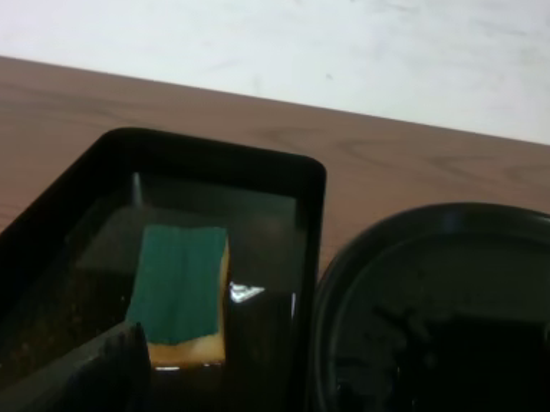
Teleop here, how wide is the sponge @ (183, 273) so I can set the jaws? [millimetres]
51mm
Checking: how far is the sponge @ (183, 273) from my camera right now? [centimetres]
28.7cm
